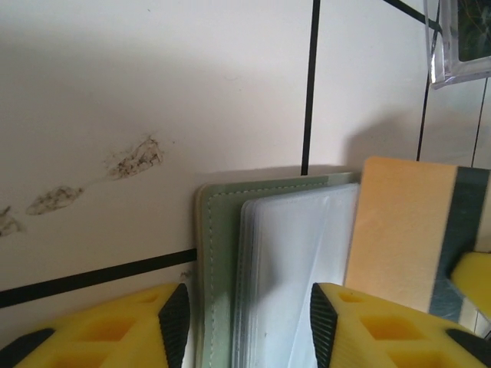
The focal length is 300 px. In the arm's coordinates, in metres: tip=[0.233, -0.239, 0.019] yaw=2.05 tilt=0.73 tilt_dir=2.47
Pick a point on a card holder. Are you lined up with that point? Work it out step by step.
Card holder: pixel (222, 261)
Spot straight below the gripper: (237, 288)
Gap right in the picture ≈ -0.004 m
Gap up in the picture ≈ 0.010 m
Picture right, in the arm's axes = (cos(yaw), sin(yaw)) = (cos(2.05), sin(2.05)) = (-0.461, 0.887)
Picture up, in the arm's axes = (-sin(yaw), cos(yaw)) = (-0.887, -0.461)
Move = gap right * picture right + gap up * picture up = -0.004 * (-0.461, 0.887) + 0.010 * (-0.887, -0.461) = (-0.007, -0.008) m
Goal = tip + move = (0.233, -0.239) + (-0.007, -0.008) = (0.226, -0.247) m
Distance to move = sqrt((-0.007)^2 + (-0.008)^2) = 0.011 m
Lined up (within 0.02 m)? 0.011 < 0.02, so yes
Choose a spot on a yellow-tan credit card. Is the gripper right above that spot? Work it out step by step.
Yellow-tan credit card: pixel (405, 231)
Spot straight below the gripper: (237, 288)
Gap right in the picture ≈ 0.070 m
Gap up in the picture ≈ 0.010 m
Picture right, in the arm's axes = (cos(yaw), sin(yaw)) = (cos(2.05), sin(2.05)) = (-0.461, 0.887)
Picture up, in the arm's axes = (-sin(yaw), cos(yaw)) = (-0.887, -0.461)
Move = gap right * picture right + gap up * picture up = 0.070 * (-0.461, 0.887) + 0.010 * (-0.887, -0.461) = (-0.041, 0.057) m
Goal = tip + move = (0.233, -0.239) + (-0.041, 0.057) = (0.192, -0.182) m
Distance to move = sqrt((-0.041)^2 + 0.057^2) = 0.070 m
Lined up (within 0.02 m)? 0.070 >= 0.02, so no
